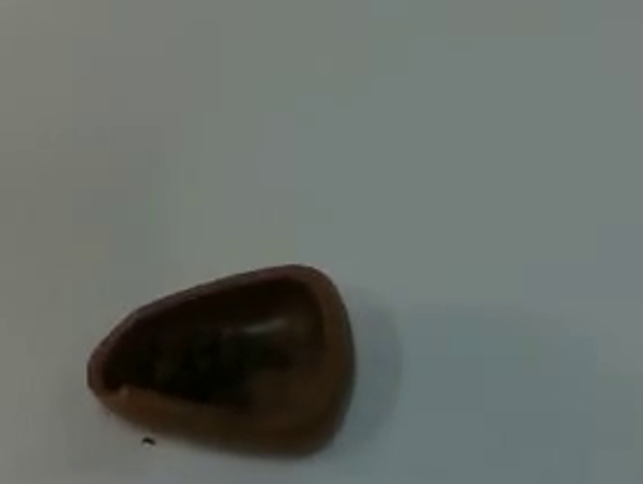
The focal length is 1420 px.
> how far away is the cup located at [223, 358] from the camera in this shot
50.6 centimeters
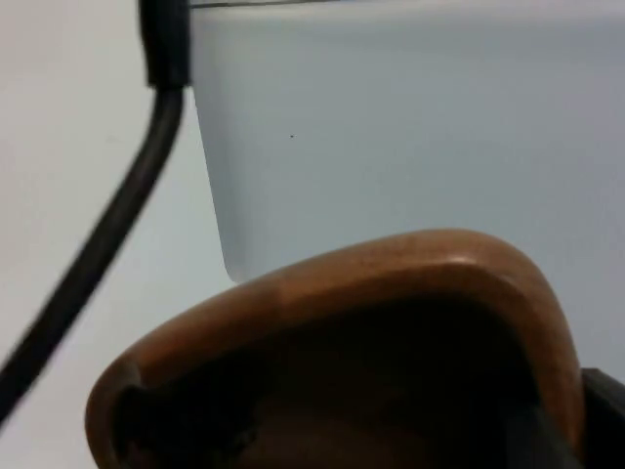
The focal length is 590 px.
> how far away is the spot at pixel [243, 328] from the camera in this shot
10.4 centimeters
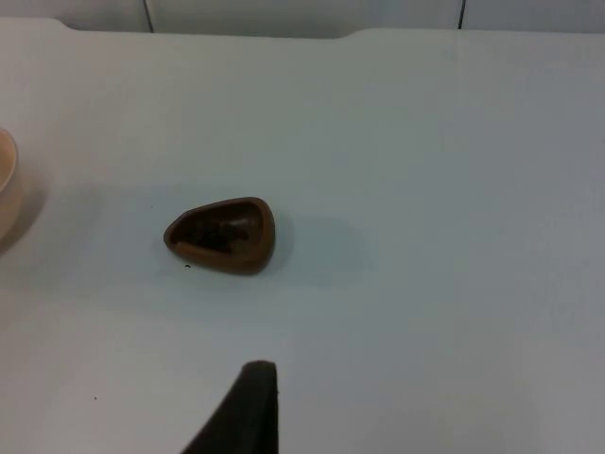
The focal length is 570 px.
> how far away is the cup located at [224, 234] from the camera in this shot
49.6 centimeters
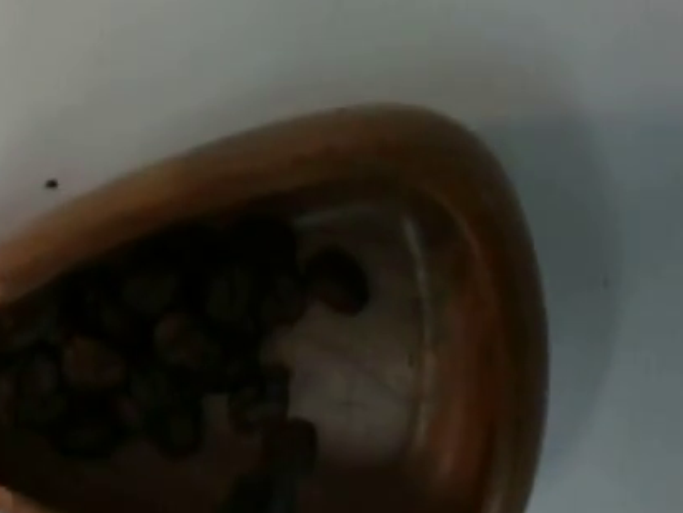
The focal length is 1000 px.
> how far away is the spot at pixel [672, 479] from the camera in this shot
16.7 centimeters
